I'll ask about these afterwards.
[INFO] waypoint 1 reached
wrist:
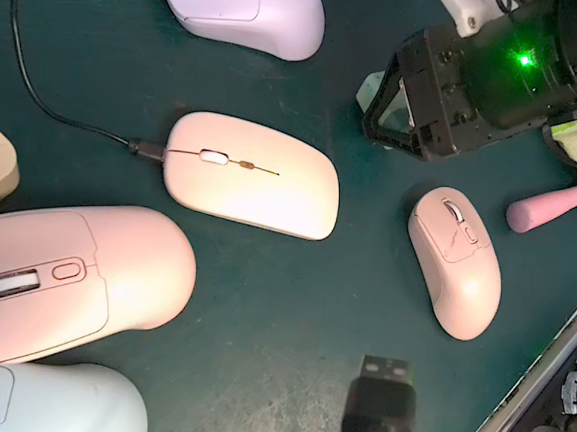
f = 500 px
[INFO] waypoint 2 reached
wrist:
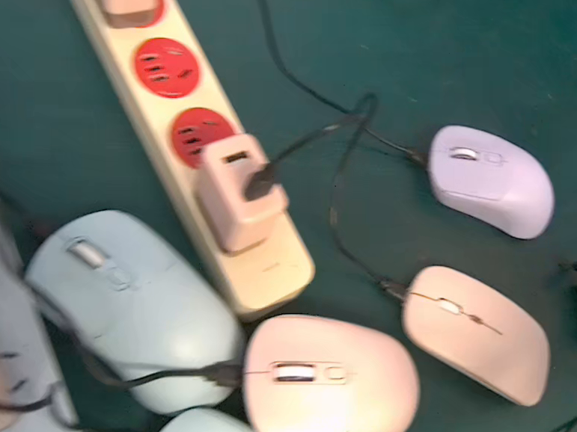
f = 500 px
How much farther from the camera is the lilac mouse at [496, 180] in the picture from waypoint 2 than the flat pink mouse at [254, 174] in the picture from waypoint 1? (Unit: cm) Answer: 5.8cm
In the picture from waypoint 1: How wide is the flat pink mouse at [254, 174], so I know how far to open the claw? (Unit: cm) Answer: 5.6cm
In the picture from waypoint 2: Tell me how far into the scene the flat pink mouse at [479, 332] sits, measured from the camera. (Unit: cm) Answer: 30.8cm
